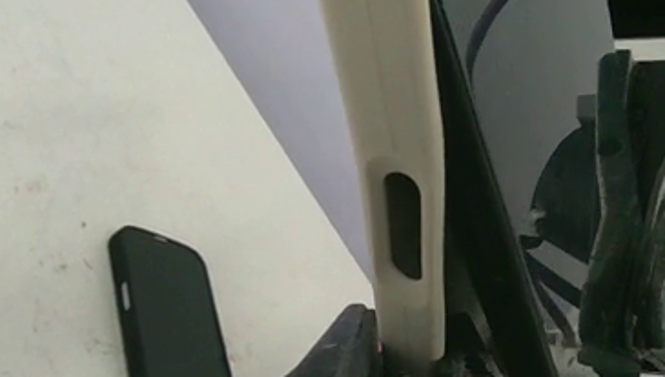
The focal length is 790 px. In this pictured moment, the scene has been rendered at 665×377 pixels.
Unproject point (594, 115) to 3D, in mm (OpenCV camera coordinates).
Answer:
(80, -22, 235)

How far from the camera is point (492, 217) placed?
122 mm

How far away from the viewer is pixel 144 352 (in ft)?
1.539

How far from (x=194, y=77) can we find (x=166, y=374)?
33.3cm

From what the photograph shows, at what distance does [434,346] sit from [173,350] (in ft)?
1.300

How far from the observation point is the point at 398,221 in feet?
0.345

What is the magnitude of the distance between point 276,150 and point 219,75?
8.7cm

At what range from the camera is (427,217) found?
105 millimetres

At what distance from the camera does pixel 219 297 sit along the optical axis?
576mm

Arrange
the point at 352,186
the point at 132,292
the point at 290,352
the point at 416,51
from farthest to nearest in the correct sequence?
the point at 352,186
the point at 290,352
the point at 132,292
the point at 416,51

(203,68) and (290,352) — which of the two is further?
(203,68)

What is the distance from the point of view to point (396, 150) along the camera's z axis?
0.101 metres

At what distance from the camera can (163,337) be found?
486 millimetres

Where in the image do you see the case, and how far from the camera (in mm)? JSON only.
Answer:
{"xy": [374, 62], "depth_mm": 94}

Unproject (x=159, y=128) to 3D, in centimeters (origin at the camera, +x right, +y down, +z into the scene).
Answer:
(-13.1, -4.6, 63.9)

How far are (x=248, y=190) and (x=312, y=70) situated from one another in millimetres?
185

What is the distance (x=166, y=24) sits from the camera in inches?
29.39

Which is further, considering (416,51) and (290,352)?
(290,352)
